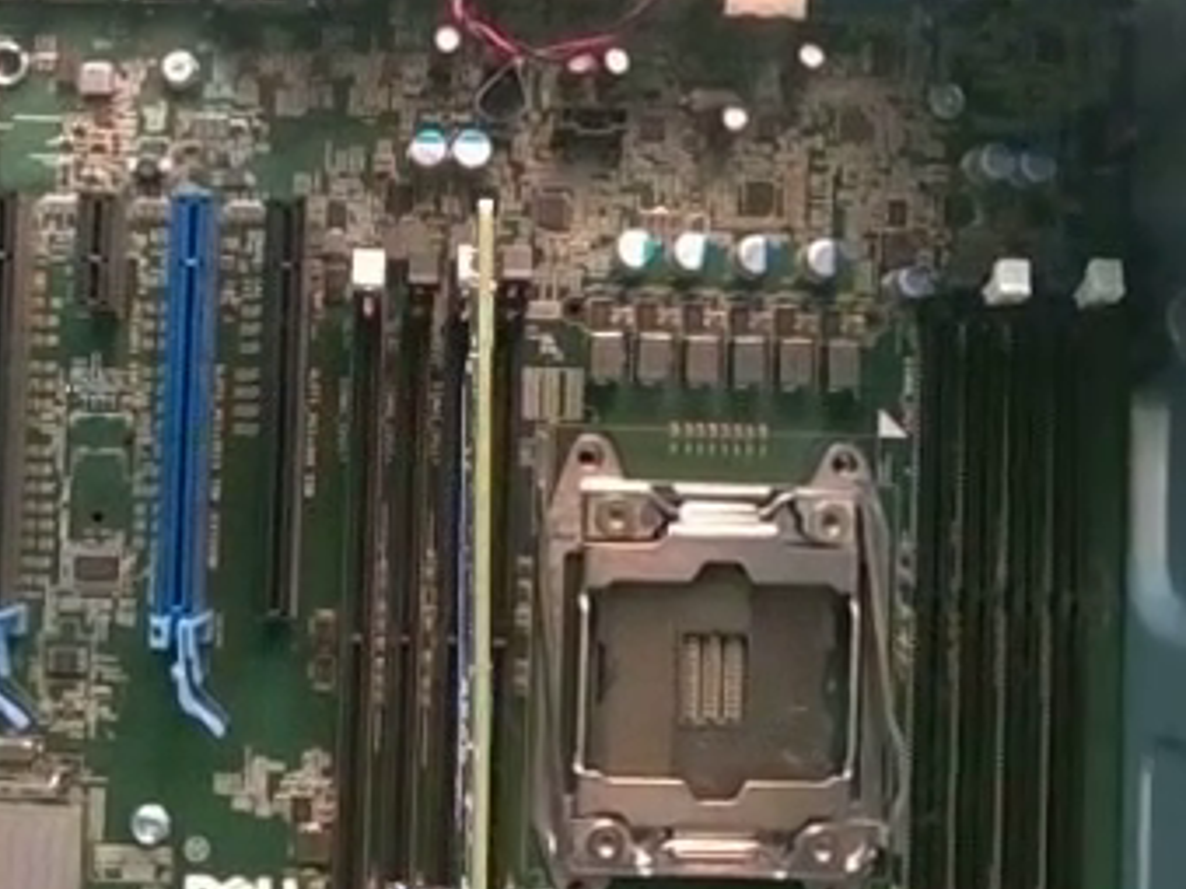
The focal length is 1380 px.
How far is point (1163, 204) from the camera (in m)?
0.295
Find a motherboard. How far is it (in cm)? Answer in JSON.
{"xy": [295, 470], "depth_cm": 30.1}
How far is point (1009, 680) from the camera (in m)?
0.302
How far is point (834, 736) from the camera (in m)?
0.301
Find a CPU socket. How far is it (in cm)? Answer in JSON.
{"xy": [708, 670], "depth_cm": 30.1}
